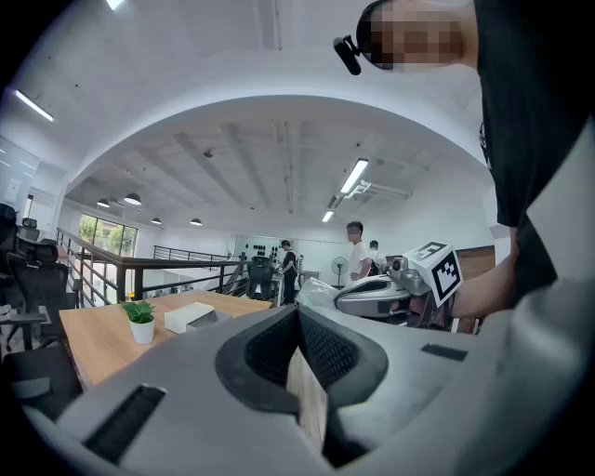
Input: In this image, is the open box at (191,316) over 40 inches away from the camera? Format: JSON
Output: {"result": false}
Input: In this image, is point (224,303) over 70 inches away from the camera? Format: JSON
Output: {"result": false}
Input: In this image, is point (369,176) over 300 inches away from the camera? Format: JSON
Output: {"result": false}
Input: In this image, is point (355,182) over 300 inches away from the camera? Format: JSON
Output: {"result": false}
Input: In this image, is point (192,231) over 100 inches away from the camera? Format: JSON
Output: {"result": true}
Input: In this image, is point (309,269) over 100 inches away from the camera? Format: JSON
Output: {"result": true}
